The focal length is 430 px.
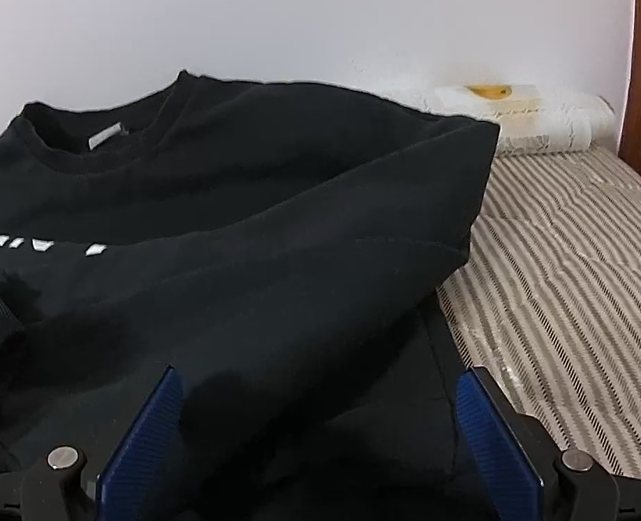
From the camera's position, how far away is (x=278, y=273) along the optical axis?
175 mm

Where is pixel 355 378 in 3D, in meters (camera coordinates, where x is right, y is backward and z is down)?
(0.014, -0.169, 0.047)

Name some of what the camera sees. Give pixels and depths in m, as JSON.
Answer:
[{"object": "folded sleeve", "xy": [311, 272], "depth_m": 0.172}, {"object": "striped mattress", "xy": [625, 285], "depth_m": 0.220}]

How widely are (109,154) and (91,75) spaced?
3.56 inches

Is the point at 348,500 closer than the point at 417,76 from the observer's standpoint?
Yes

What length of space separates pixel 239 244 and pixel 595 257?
8.79 inches

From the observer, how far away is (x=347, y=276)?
0.17 m

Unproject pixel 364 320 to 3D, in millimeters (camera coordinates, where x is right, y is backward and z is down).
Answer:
(17, -164, 23)

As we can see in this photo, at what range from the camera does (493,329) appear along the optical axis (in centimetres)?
21.3

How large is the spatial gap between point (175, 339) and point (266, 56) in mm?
265

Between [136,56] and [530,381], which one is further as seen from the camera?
[136,56]

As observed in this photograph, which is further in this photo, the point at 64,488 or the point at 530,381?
the point at 530,381

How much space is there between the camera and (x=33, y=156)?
0.32 m

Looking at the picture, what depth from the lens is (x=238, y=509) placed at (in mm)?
135

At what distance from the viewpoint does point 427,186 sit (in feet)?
0.66

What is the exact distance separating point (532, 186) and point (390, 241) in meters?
0.20

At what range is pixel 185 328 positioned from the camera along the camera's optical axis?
171 mm

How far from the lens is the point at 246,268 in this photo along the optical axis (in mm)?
179
